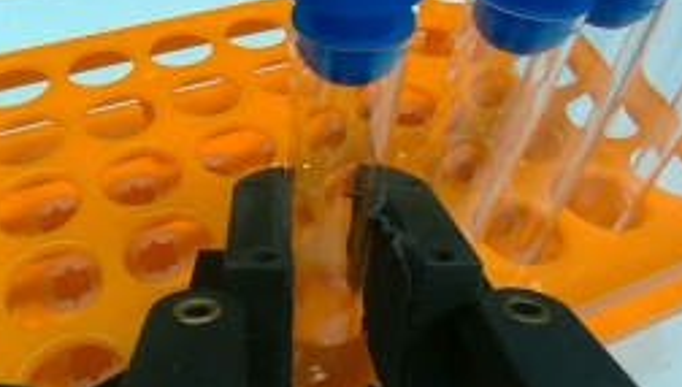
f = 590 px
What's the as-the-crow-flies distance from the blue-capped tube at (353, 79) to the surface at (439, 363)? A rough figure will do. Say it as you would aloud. four centimetres
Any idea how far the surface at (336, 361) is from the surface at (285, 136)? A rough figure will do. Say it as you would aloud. seven centimetres
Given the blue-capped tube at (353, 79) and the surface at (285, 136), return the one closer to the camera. the blue-capped tube at (353, 79)
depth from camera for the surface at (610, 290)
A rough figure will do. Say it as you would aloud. twelve centimetres
